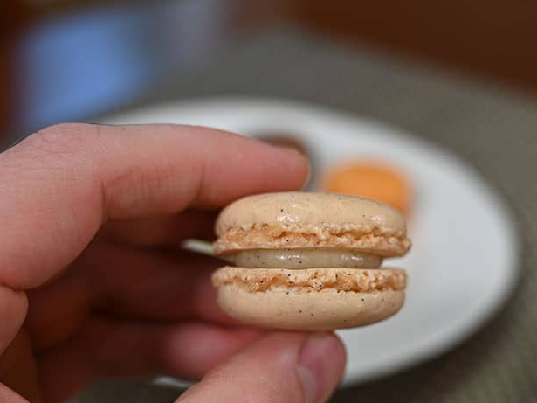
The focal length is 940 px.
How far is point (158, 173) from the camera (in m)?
0.228
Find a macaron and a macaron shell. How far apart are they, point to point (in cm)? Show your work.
Macaron: pixel (311, 260), depth ≈ 23.5 cm
Macaron shell: pixel (311, 223), depth ≈ 22.9 cm
Difference across the image ≈ 0.9 cm
Depth difference = 23.5 − 22.9 = 0.6 cm
Distance = √(difference across the image² + depth difference²) = √(0.9² + 0.6²) = 1.1 cm
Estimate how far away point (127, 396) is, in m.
0.303
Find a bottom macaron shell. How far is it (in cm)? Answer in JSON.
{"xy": [308, 306], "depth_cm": 22.2}
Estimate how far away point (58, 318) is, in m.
0.278
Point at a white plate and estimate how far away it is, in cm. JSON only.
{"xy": [438, 224], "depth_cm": 38.6}
